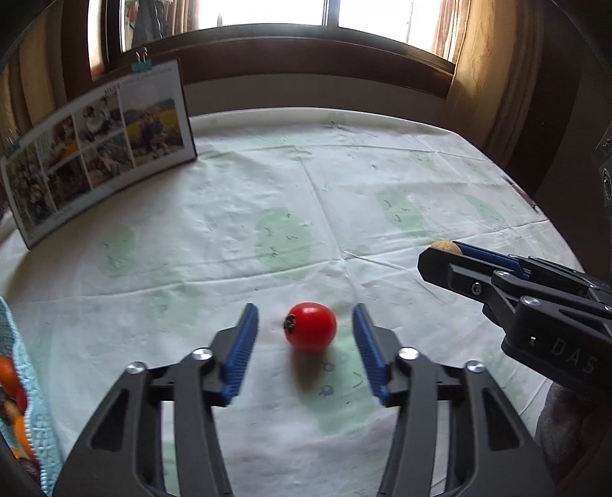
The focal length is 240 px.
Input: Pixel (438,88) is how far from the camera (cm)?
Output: 58.9 cm
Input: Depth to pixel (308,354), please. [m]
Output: 0.127 m
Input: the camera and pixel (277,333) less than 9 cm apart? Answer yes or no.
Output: no
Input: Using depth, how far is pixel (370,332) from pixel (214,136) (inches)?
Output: 13.0 in
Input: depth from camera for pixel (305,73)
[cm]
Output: 51.1 cm
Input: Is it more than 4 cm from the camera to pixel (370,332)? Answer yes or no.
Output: yes
